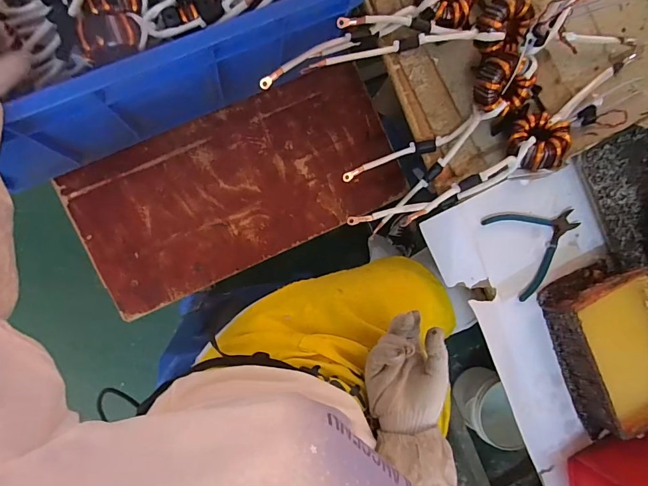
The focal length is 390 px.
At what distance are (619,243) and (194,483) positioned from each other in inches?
25.37

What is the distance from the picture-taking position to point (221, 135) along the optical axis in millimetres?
636

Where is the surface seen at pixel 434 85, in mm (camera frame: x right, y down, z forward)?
(164, -230, 591)

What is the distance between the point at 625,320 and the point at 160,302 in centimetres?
67.9

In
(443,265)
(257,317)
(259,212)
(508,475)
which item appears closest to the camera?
(257,317)

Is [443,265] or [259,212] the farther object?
[259,212]

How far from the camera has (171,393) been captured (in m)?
0.39

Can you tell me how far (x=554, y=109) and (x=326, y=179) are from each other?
0.36 m

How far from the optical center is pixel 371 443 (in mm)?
413

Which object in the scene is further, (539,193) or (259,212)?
(259,212)

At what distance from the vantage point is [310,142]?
0.66 metres

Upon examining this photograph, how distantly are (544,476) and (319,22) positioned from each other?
711 millimetres

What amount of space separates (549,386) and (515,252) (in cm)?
20.5

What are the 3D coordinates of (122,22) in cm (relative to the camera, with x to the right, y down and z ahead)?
(-24.8, -27.1, 50.9)

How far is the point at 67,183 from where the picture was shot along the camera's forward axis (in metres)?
0.59

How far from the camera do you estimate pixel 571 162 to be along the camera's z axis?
0.56m

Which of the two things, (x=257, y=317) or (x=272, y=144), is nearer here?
(x=257, y=317)

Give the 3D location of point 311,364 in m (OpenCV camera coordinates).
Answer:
(-0.014, 0.140, 0.446)

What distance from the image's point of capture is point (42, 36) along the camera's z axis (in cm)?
53.4

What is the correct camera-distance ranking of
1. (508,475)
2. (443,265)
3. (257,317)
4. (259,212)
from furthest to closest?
(508,475)
(259,212)
(443,265)
(257,317)

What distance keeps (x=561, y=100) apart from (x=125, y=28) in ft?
2.02

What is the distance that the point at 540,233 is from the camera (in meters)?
0.57

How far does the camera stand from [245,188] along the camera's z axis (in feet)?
2.09
